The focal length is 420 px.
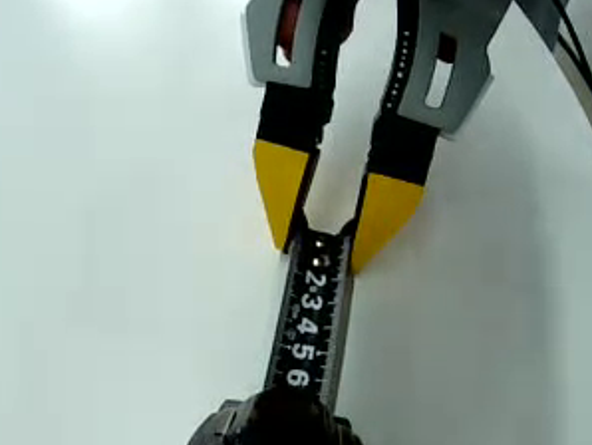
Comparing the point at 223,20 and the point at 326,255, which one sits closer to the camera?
the point at 326,255

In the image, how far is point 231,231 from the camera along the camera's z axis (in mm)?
194

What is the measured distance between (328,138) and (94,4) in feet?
1.06

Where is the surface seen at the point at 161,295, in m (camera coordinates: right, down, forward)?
(-0.058, 0.030, 0.175)

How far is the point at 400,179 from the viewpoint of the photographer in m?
0.15

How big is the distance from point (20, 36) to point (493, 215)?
0.46m

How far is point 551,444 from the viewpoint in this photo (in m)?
0.14

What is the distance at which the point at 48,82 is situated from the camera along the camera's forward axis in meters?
0.28

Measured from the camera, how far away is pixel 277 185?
16.5 centimetres

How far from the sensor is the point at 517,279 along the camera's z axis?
184mm

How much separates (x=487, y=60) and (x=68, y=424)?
0.21 metres

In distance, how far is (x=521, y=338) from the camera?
0.17 metres

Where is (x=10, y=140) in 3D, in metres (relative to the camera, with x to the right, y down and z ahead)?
(-0.193, -0.072, 0.245)

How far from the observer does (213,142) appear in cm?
22.9

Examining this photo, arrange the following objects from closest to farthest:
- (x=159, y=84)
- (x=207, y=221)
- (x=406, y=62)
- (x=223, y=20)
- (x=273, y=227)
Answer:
(x=406, y=62)
(x=273, y=227)
(x=207, y=221)
(x=159, y=84)
(x=223, y=20)

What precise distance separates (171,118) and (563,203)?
235 millimetres

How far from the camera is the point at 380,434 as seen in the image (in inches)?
5.61

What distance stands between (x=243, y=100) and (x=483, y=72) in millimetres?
155

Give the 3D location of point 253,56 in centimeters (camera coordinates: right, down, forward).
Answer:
(-1.5, -6.4, 15.0)

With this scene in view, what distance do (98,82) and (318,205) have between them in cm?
19.3

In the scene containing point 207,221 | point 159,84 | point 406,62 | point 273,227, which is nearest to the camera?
point 406,62

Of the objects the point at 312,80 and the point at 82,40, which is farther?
the point at 82,40

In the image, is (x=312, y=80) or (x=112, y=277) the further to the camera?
(x=112, y=277)
